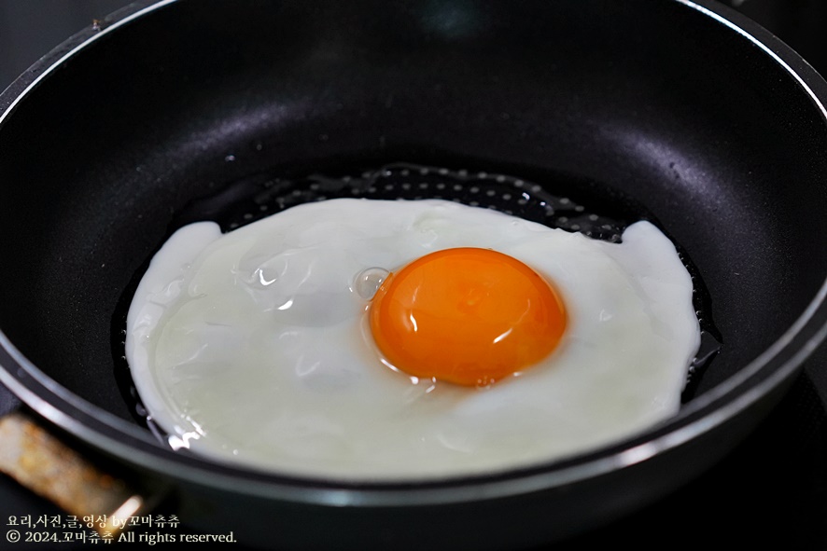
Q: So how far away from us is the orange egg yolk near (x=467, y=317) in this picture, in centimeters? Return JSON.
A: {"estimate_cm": 28.0}
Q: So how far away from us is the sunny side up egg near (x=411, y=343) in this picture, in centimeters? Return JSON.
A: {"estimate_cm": 28.0}
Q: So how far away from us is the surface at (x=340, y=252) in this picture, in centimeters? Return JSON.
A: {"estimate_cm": 30.9}
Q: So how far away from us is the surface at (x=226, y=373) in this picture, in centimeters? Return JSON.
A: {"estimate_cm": 28.1}
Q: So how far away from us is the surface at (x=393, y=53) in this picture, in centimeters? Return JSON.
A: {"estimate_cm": 36.2}
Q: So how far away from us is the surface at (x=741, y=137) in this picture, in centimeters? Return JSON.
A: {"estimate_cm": 33.0}
